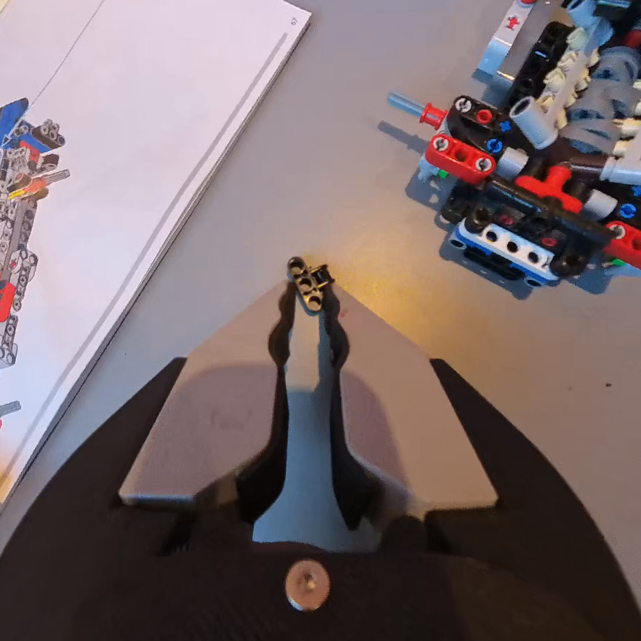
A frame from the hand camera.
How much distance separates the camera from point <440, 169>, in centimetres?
13.8 cm.
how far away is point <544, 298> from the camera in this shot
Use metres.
0.153 m.
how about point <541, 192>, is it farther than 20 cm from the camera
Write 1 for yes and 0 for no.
0
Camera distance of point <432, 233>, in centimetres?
15.6 cm.
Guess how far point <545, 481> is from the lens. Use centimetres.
6.8 cm.
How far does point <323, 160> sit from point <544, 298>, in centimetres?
10.7 cm.
